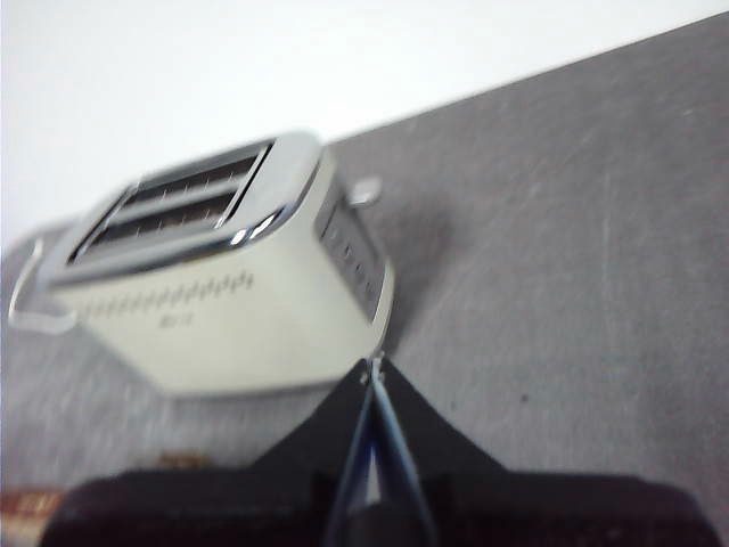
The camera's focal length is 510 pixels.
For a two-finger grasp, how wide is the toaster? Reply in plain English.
roughly 250 millimeters
